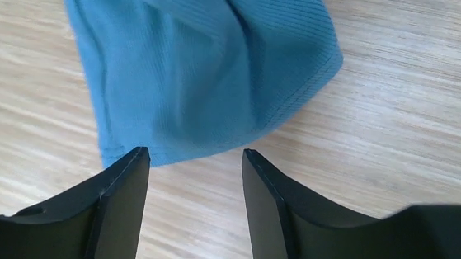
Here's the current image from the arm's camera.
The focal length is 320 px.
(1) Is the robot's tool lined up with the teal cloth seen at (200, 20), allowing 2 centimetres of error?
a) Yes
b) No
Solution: b)
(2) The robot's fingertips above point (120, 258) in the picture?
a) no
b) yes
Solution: b)
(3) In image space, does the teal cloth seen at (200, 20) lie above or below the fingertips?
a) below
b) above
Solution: b)
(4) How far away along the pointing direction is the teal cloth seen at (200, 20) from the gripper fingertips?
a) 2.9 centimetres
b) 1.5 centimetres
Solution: a)
